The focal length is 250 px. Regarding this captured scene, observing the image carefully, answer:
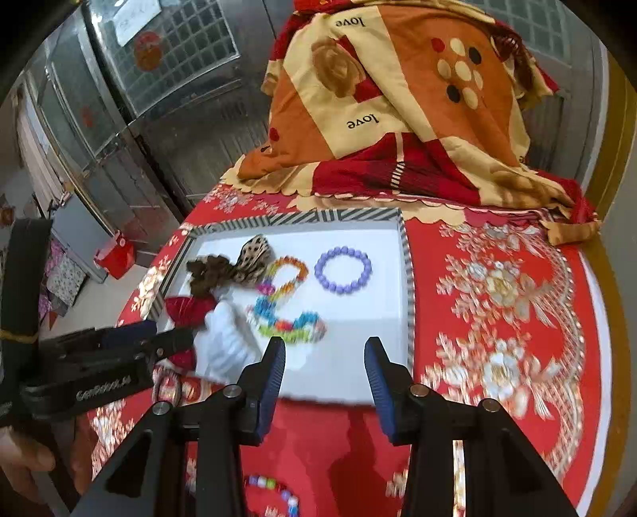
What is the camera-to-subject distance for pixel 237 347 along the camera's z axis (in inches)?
8.62

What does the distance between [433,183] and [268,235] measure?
26.9cm

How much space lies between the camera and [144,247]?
5.971 ft

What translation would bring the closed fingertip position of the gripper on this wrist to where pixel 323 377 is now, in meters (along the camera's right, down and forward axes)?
(0.001, 0.056, 0.096)

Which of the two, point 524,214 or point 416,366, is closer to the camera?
point 416,366

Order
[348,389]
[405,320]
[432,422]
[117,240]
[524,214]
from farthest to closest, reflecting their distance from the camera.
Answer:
[117,240]
[524,214]
[405,320]
[348,389]
[432,422]

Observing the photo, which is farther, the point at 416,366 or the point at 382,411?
the point at 416,366

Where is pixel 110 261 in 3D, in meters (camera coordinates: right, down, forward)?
(-2.034, -0.199, 1.714)

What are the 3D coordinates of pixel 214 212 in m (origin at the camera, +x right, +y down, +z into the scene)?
(-0.214, -0.141, 0.447)

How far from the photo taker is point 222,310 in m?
0.248

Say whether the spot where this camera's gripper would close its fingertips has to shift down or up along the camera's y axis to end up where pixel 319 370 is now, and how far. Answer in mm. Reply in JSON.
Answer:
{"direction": "down", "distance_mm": 50}

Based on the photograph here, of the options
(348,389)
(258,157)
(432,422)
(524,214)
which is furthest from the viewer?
(258,157)

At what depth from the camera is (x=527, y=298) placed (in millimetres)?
216

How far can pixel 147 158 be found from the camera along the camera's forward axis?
0.849 m

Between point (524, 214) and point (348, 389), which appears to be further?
point (524, 214)

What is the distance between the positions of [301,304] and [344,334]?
0.062 m

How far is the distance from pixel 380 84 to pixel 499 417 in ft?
1.534

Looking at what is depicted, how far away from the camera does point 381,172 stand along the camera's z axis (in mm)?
353

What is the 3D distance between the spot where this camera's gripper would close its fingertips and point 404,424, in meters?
0.069

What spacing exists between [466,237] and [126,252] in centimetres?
261.2

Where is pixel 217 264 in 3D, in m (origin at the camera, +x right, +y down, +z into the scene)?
(-0.126, -0.021, 0.283)

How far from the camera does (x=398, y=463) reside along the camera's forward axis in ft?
0.539

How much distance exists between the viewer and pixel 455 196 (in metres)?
0.318

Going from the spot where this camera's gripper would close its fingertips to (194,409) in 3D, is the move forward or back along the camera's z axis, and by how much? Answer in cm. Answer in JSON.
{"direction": "back", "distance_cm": 6.2}

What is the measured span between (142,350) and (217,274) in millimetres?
178

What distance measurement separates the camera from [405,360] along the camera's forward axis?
8.32 inches

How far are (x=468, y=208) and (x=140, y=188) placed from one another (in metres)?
1.366
